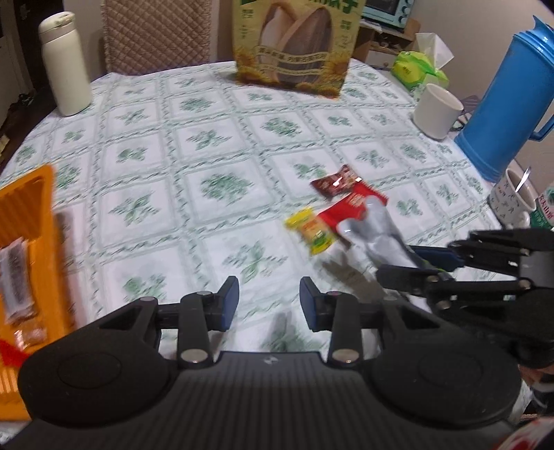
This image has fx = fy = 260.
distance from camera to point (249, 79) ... 40.8 cm
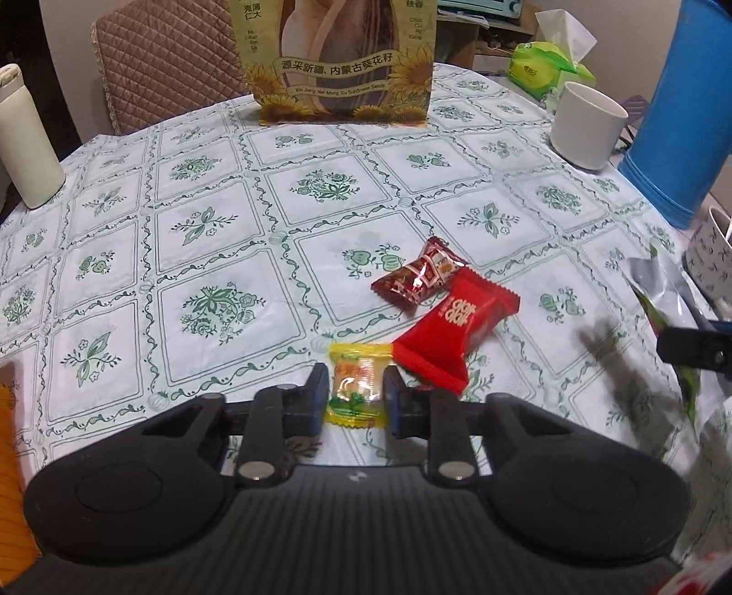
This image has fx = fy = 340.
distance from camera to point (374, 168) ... 28.3 cm
